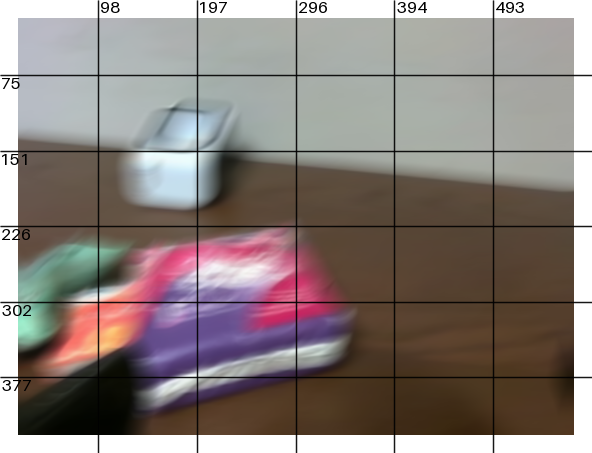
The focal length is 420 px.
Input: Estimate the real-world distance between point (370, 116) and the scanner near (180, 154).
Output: approx. 257 millimeters
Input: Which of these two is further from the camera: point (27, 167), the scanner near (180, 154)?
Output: point (27, 167)
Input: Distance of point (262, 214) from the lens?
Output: approx. 493 millimeters
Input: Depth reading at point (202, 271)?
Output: approx. 294 millimeters
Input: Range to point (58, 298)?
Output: approx. 318 millimeters
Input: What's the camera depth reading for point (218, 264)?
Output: approx. 300 millimeters
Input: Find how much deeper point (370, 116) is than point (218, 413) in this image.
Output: approx. 293 millimeters
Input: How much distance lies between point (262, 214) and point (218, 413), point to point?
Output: approx. 257 millimeters
